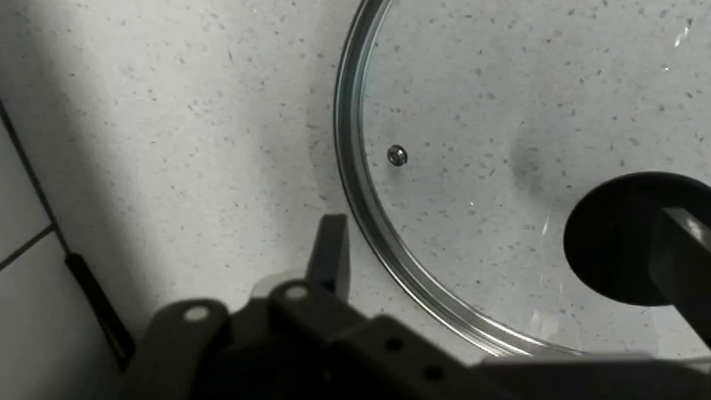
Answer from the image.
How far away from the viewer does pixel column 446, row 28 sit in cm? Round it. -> 24cm.
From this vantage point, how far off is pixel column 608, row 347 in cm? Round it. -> 31cm.
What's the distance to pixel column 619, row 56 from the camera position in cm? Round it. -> 23cm.
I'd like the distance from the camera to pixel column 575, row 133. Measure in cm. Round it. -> 25cm.
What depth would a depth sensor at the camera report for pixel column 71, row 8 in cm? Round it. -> 31cm.
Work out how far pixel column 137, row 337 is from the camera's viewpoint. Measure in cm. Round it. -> 46cm.
